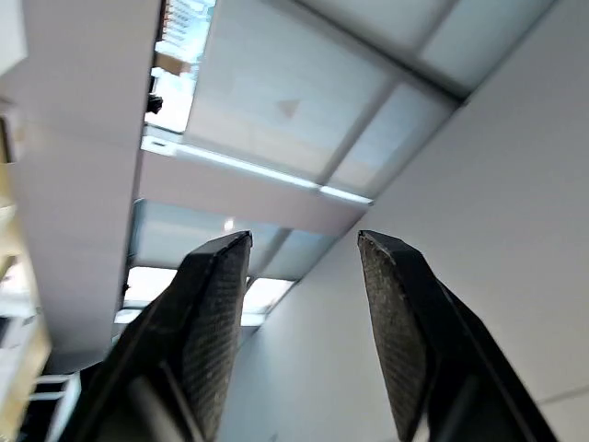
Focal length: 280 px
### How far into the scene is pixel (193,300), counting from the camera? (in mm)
About 61 mm.

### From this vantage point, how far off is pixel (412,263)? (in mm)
About 68 mm.

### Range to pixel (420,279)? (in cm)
About 6.4 cm.

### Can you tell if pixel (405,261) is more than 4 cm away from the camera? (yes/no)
Yes.

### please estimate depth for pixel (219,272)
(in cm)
About 6.9 cm.

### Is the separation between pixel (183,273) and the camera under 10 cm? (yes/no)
Yes.

